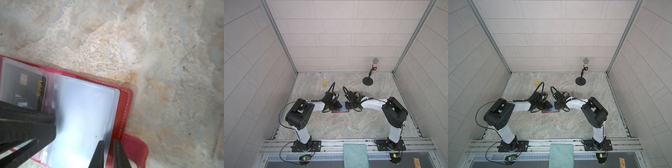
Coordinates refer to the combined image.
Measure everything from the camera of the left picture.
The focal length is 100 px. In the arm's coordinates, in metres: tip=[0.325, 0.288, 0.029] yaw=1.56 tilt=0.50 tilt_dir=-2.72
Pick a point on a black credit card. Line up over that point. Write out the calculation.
Black credit card: pixel (26, 85)
Going straight down, the gripper lands at: (109, 141)
Gap right in the image ~ -0.096 m
Gap up in the image ~ 0.051 m
Image right, in the arm's axes = (cos(yaw), sin(yaw)) = (cos(1.56), sin(1.56)) = (0.011, 1.000)
Image up, in the arm's axes = (-sin(yaw), cos(yaw)) = (-1.000, 0.011)
Move = gap right * image right + gap up * image up = -0.096 * (0.011, 1.000) + 0.051 * (-1.000, 0.011) = (-0.052, -0.095) m
New position = tip + move = (0.325, 0.288) + (-0.052, -0.095) = (0.273, 0.193) m
Length of the move = sqrt((-0.052)**2 + (-0.095)**2) = 0.108 m
Lined up already (within 0.02 m)? 0.108 >= 0.02, so no
